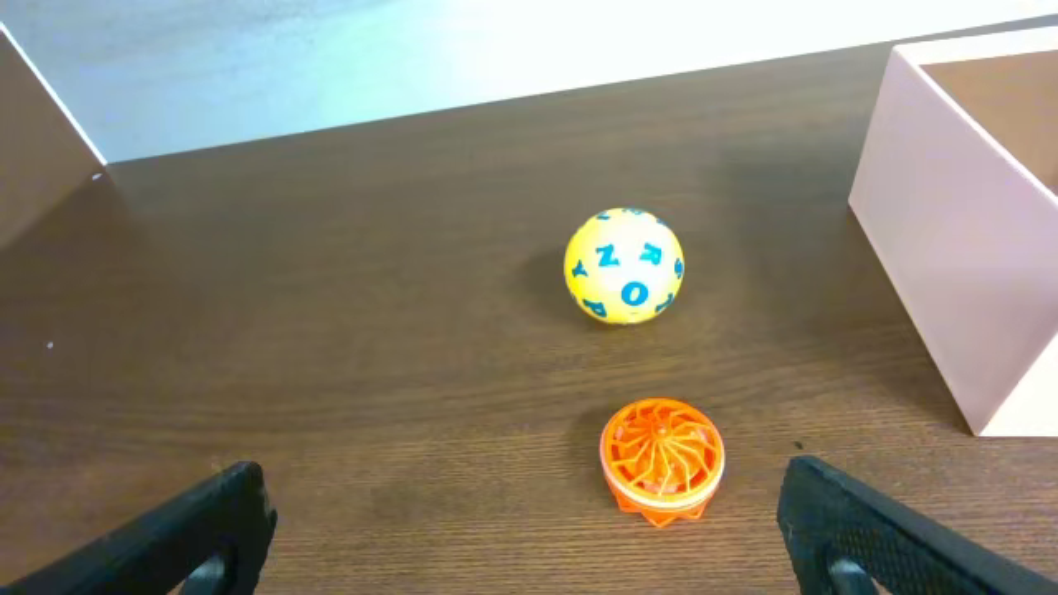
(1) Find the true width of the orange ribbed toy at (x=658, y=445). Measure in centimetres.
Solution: roughly 5.1 cm
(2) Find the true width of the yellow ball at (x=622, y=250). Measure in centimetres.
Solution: roughly 6.2 cm
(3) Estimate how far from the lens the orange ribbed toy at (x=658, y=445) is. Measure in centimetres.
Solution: Estimated at 22.5 cm.
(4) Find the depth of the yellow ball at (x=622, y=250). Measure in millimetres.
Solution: Maybe 274 mm.
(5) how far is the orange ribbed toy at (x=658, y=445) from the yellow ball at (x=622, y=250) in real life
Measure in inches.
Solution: They're about 3.9 in apart.
